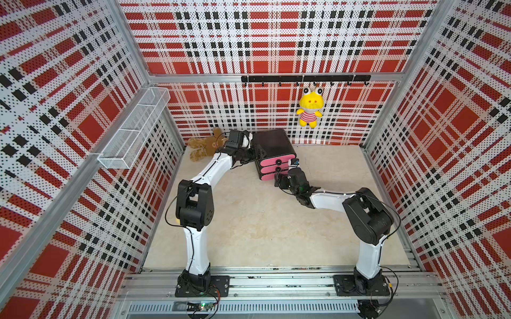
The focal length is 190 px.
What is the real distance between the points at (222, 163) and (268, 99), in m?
0.54
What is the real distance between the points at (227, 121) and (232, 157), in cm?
51.7
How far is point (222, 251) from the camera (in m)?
0.84
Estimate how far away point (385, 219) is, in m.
0.52
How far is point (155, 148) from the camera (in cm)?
99.9
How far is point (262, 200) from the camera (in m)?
1.00
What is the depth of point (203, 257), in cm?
64.2
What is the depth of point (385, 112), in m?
1.05
